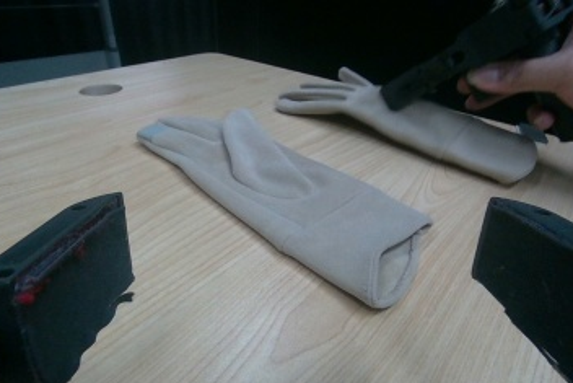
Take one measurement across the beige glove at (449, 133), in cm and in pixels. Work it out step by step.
Actual size: about 22.5 cm
Edge pixels: (302, 86), (534, 161)
Size in pixels = sqrt((534 - 302)^2 + (161 - 86)^2) = 244 px
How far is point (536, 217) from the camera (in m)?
0.079
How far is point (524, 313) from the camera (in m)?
0.079
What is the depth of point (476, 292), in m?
0.175
